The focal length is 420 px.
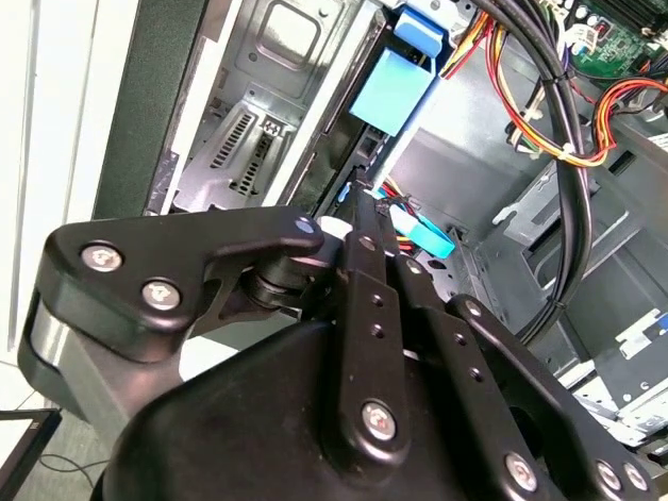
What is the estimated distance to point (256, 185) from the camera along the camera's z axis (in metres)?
0.23

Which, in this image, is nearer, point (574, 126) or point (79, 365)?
point (79, 365)

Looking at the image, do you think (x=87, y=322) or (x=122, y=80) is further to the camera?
(x=122, y=80)

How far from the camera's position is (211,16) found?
129mm

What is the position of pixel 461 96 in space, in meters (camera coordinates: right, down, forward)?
(0.092, -0.112, 0.303)

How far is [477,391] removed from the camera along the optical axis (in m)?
0.08

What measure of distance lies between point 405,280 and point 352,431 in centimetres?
6.0

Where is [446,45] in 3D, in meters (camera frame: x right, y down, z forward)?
(0.039, -0.072, 0.146)

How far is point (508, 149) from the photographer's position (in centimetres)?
32.5

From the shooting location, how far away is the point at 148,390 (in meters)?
0.07

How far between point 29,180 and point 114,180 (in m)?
0.27

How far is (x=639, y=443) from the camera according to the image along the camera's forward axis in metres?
0.26

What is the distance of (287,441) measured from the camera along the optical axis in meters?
0.06

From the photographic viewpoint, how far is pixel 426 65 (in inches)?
6.10

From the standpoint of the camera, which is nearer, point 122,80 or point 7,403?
point 122,80

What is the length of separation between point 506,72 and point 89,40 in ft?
0.96

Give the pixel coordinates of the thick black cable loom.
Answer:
(555, 122)

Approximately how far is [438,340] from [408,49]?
10.5cm
